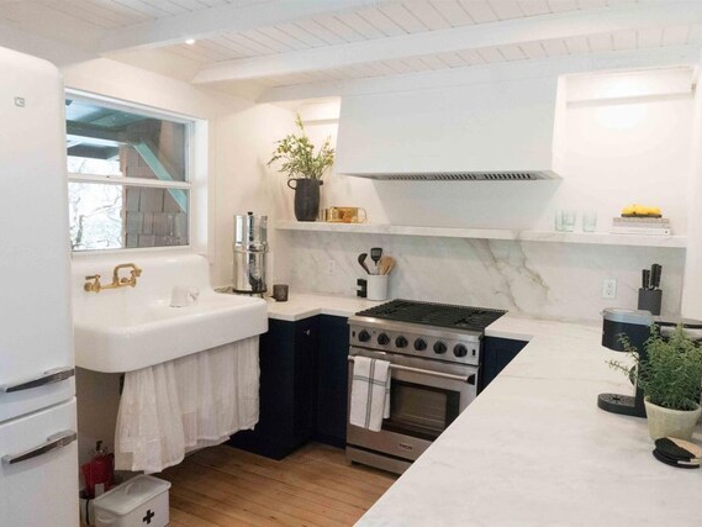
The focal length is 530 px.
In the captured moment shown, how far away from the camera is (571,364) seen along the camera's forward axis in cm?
211

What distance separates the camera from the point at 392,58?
2498 mm

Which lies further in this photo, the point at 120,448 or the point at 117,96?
the point at 117,96

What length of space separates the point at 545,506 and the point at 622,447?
1.39ft

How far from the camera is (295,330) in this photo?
2996 millimetres

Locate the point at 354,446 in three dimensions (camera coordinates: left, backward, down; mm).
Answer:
(-21, -3041, 1043)

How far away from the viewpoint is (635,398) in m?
1.56

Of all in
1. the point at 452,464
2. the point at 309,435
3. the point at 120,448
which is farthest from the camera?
the point at 309,435

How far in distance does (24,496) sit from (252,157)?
237cm

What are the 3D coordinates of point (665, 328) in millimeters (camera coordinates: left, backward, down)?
(-910, -1538, 189)

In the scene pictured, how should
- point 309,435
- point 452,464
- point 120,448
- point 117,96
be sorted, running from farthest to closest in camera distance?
point 309,435, point 117,96, point 120,448, point 452,464

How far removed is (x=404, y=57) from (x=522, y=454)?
185cm

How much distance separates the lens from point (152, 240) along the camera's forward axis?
3038mm

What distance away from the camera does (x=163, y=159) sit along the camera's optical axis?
311cm

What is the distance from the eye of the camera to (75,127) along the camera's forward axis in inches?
102

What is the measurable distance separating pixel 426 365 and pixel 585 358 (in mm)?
843

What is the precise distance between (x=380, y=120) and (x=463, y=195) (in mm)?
696

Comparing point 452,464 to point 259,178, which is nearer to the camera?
point 452,464

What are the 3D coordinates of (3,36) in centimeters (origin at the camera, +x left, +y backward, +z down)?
(142, -218, -93)

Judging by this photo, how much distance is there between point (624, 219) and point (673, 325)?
53.2 inches

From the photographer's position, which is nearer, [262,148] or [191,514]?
[191,514]

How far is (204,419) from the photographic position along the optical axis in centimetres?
262

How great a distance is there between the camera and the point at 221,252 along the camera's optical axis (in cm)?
336
